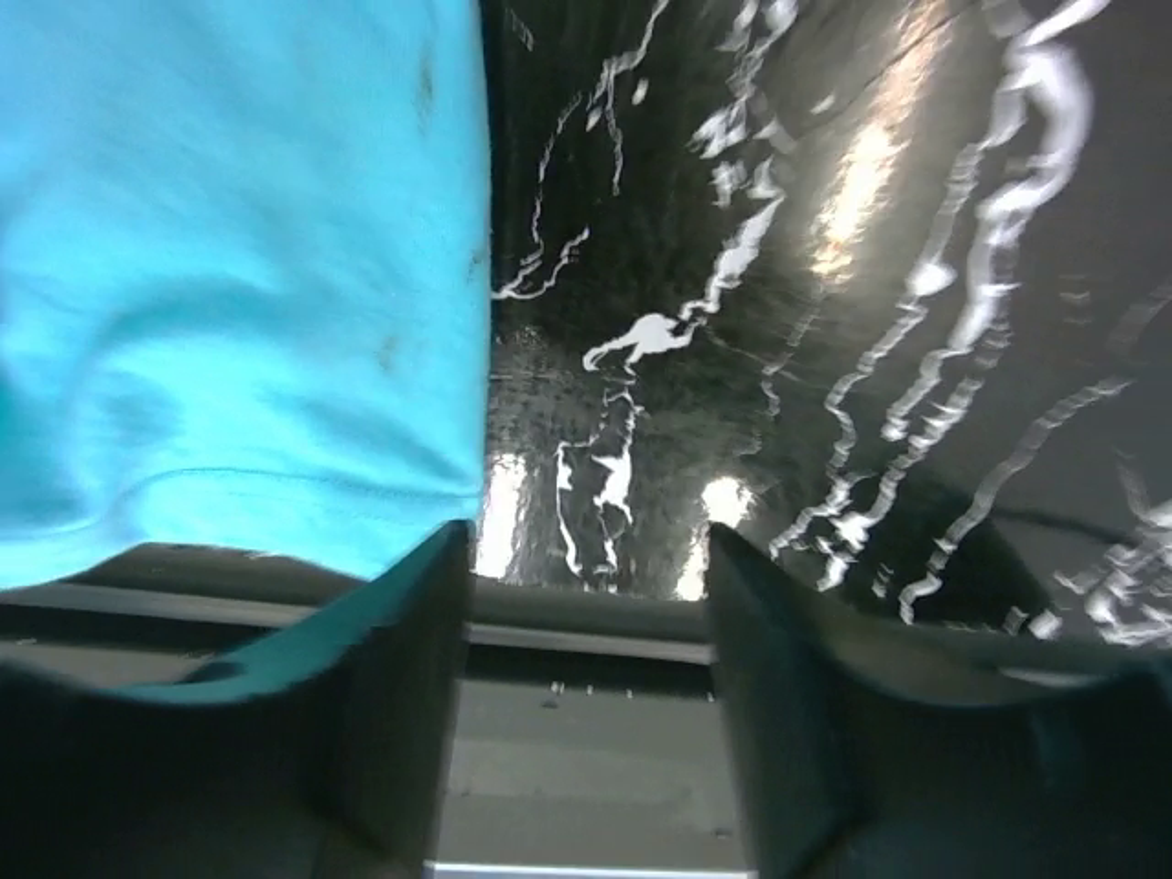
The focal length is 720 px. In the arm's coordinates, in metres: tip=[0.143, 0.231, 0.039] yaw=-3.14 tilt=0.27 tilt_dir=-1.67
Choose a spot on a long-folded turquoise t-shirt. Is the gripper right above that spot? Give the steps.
Long-folded turquoise t-shirt: at (246, 182)
Going straight down, the gripper lands at: (582, 471)
Offset right in the image ≈ -0.055 m
Offset up in the image ≈ 0.070 m
Image right, in the arm's axes = (cos(yaw), sin(yaw)) = (cos(-3.14), sin(-3.14)) = (-1.000, -0.002)
Image up, in the arm's axes = (-sin(yaw), cos(yaw)) = (0.002, -1.000)
Move = offset right × image right + offset up × image up = -0.055 × (-1.000, -0.002) + 0.070 × (0.002, -1.000) = (0.055, -0.070) m
Goal = tip + move = (0.143, 0.231) + (0.055, -0.070) = (0.198, 0.161) m
Distance to move = √(0.055² + (-0.070)²) = 0.089 m
Lined up (within 0.02 m)? 0.089 ≥ 0.02, so no
